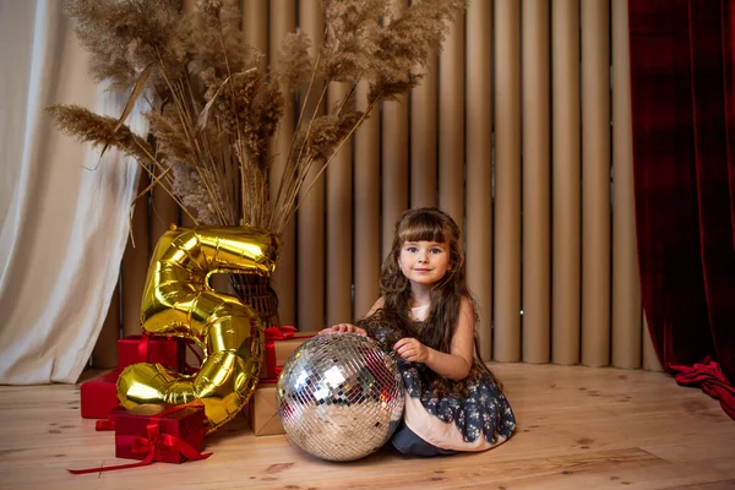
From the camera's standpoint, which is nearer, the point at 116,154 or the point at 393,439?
the point at 393,439

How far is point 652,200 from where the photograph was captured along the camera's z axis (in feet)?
7.21

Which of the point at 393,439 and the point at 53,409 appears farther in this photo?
the point at 53,409

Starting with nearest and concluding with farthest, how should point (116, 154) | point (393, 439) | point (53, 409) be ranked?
1. point (393, 439)
2. point (53, 409)
3. point (116, 154)

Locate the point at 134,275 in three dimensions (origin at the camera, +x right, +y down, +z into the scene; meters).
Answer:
(-0.80, 0.10, 2.22)

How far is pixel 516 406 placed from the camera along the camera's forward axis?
1856 mm

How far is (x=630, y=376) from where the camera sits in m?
2.23

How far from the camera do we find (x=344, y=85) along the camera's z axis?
90.9 inches

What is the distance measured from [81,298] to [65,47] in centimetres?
81

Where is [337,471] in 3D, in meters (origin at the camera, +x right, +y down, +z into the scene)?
(-0.06, 0.47, 1.36)

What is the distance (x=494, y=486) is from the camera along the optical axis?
4.18ft

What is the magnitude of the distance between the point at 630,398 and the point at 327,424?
3.53 feet

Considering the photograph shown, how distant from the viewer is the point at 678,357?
7.23 feet

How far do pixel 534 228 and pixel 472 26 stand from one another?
2.52 feet

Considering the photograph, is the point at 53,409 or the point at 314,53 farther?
the point at 314,53

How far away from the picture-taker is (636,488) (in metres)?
1.27

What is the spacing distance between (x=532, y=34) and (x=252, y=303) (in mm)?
1400

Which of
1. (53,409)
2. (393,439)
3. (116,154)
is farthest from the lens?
(116,154)

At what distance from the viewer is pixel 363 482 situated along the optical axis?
1298 millimetres

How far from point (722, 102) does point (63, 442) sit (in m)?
2.13

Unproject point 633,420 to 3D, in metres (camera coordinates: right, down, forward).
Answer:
(0.71, 0.47, 1.72)

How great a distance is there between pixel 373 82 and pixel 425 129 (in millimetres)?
420

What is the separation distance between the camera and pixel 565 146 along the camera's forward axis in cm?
235
